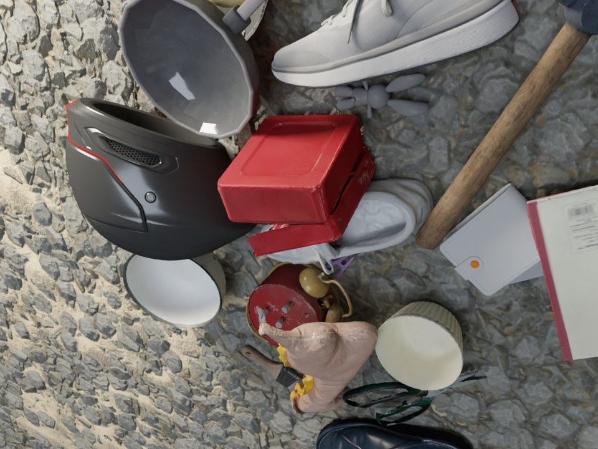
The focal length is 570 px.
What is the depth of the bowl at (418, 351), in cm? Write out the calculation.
Edge pixels: (422, 301), (422, 390)
Physical size across the view ≈ 11.7 cm
Size in the image = 390 − 301 = 89 px
Depth = focal length × physical size / size in the image = 570 × 11.7 / 89 = 74.9 cm
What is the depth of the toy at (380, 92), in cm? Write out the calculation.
Edge pixels: (332, 92), (425, 79)
Physical size across the view ≈ 10.6 cm
Size in the image = √((425 − 332)² + (92 − 79)²) = 94 px
Depth = focal length × physical size / size in the image = 570 × 10.6 / 94 = 64.3 cm
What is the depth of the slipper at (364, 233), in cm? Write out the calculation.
Edge pixels: (295, 264), (416, 179)
Physical size across the view ≈ 18.8 cm
Size in the image = √((416 − 295)² + (264 − 179)²) = 148 px
Depth = focal length × physical size / size in the image = 570 × 18.8 / 148 = 72.4 cm
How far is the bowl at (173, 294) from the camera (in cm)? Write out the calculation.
Edge pixels: (123, 283), (225, 283)
Physical size across the view ≈ 15.3 cm
Size in the image = 225 − 123 = 102 px
Depth = focal length × physical size / size in the image = 570 × 15.3 / 102 = 85.5 cm
